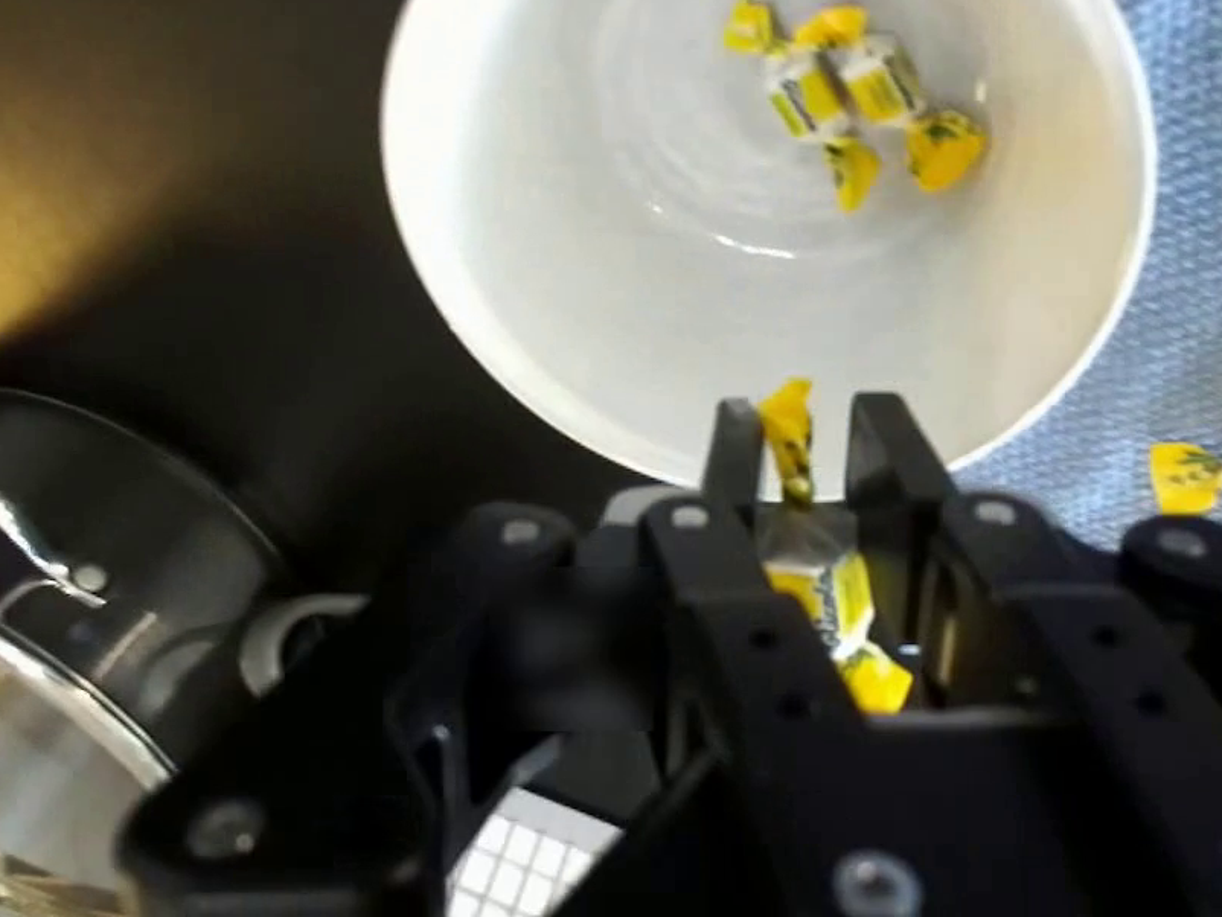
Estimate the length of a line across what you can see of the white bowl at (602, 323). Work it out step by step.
Actual size ~ 15.5 cm
Edge pixels: (383, 157), (1155, 157)
Size in the image = 1155 - 383 = 772 px
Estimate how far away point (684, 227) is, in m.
0.313
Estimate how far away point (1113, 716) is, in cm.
8.8
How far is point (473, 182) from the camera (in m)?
0.257
